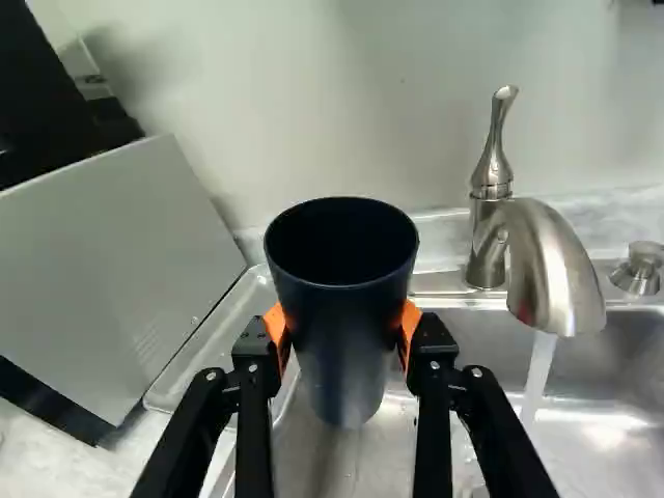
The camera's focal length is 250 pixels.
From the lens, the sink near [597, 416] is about 383 mm away.
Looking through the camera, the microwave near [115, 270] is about 332 mm away.
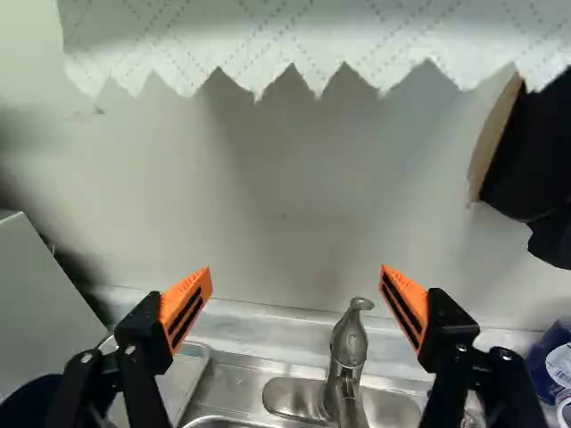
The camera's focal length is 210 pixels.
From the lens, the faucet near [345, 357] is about 268 mm away.
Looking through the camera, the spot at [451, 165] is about 250 mm away.
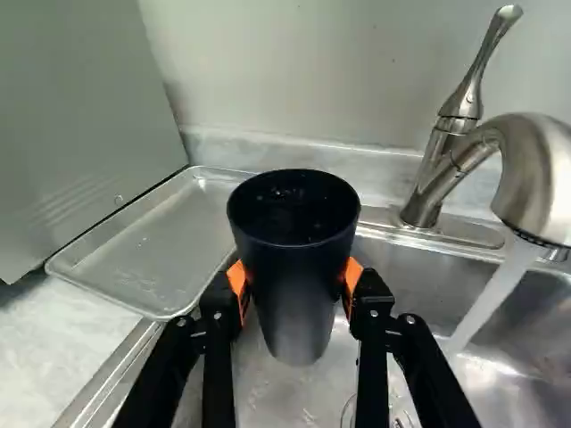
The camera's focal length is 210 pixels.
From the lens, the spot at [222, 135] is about 471 mm away.
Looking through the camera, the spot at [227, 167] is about 506 mm away.
